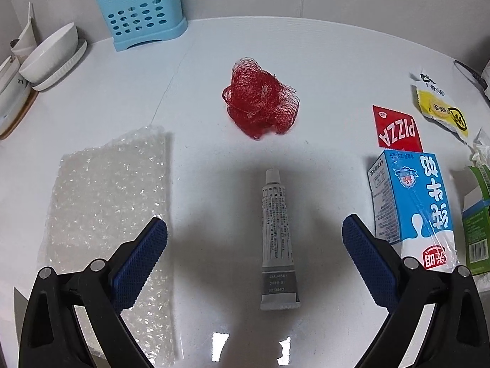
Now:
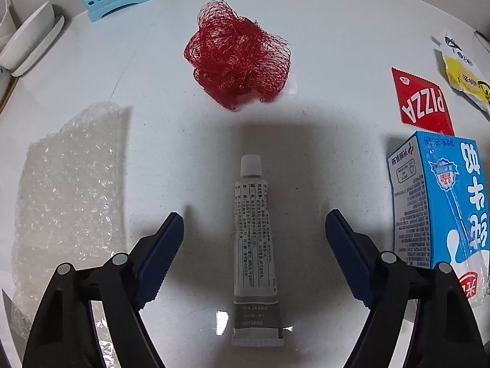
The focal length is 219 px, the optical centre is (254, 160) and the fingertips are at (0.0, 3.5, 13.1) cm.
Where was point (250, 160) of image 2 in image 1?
[273, 172]
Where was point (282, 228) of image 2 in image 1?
[295, 219]
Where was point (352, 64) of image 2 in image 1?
[341, 104]
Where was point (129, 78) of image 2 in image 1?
[168, 109]
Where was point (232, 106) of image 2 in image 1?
[255, 136]
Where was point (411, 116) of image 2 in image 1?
[386, 141]
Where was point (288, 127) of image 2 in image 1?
[295, 151]
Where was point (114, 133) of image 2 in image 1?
[163, 151]
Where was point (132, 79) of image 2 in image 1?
[170, 109]
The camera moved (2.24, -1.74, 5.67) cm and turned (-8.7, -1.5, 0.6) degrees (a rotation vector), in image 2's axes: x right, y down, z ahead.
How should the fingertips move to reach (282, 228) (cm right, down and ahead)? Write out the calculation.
Match in image 1: (295, 219)
Lens distortion: small
With the camera's turn undone = (295, 219) rotated by (8.7, 1.5, -0.6) degrees = (300, 184)
Parallax in y = 184 - 228 = -44 px
Pixels from centre = 184 - 160 = 24 px
Depth = (focal length * move down - pixels from centre * move ahead) / parallax = (219 * (-1.74) - 24 * 5.67) / (-44) = (-381.06 - 136.08) / (-44) = -517.14 / (-44) = 11.8 cm
Right of the camera: about 1.6 cm
Down from the camera: about 3.8 cm
From the fingertips = (right, down, depth) - fingertips = (1.6, 3.8, 11.8) - (0.0, 3.5, 13.1) = (1.6, 0.3, -1.3) cm
Between the fingers? yes
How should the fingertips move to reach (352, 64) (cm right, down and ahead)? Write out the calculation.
Match in image 1: (341, 104)
Lens distortion: too large to triangulate
Depth by eye: about 16.7 cm
Right of the camera: about 8.7 cm
Down from the camera: about -8.6 cm
From the fingertips = (right, down, depth) - fingertips = (8.7, -8.6, 16.7) - (0.0, 3.5, 13.1) = (8.7, -12.1, 3.6) cm
Between the fingers? no
